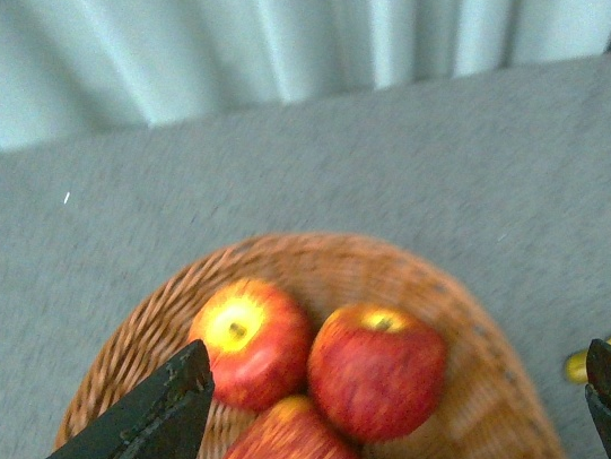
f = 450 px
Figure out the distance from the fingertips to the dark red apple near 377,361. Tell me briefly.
roughly 110 mm
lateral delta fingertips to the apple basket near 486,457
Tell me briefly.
I'd say 60 mm right.
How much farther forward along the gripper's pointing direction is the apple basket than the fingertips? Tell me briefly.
Roughly 67 mm ahead of the tips.
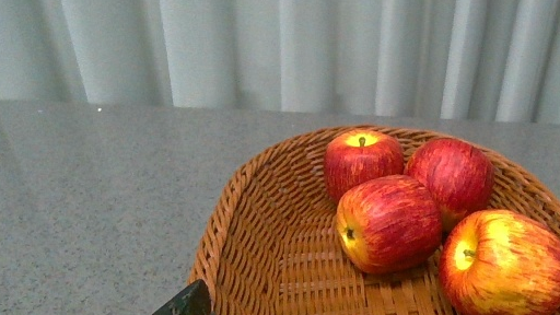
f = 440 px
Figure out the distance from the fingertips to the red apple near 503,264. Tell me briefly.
roughly 154 mm
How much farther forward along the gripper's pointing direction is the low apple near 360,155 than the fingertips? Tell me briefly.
Roughly 229 mm ahead of the tips.
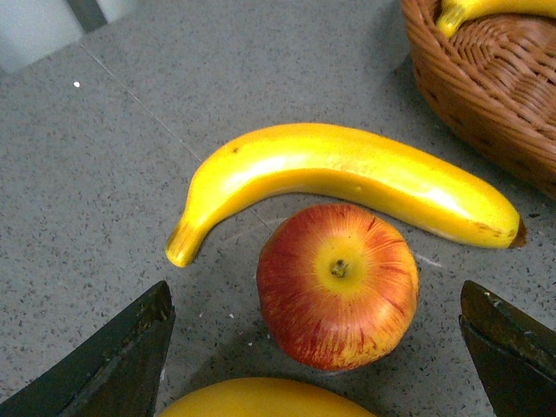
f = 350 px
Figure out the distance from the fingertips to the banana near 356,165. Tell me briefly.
roughly 101 mm
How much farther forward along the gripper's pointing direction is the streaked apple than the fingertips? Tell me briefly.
Roughly 25 mm ahead of the tips.
